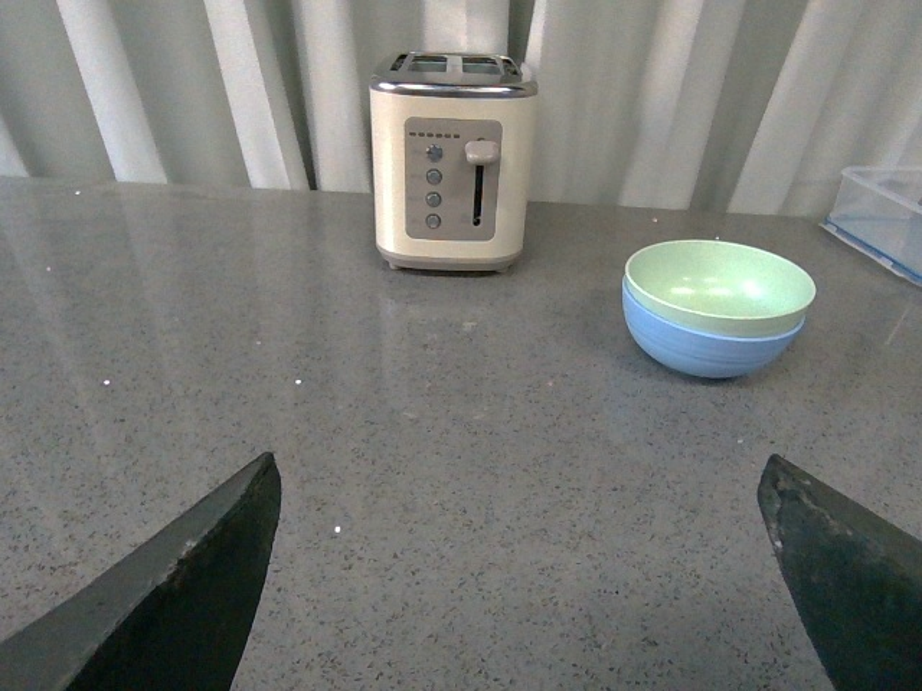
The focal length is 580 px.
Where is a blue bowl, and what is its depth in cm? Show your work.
Pixel: (699, 353)
Edges: (626, 320), (778, 354)
Apparent span = sqrt((778 - 626)^2 + (354 - 320)^2) = 156 px
Actual span ≈ 11.0 cm
Distance from the camera = focal length * actual span / apparent span = 580 * 11.0 / 156 = 40.9 cm
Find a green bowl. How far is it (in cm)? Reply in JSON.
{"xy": [728, 288], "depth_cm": 49.9}
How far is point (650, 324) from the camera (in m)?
0.429
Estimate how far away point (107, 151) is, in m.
0.798
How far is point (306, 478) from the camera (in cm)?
34.7
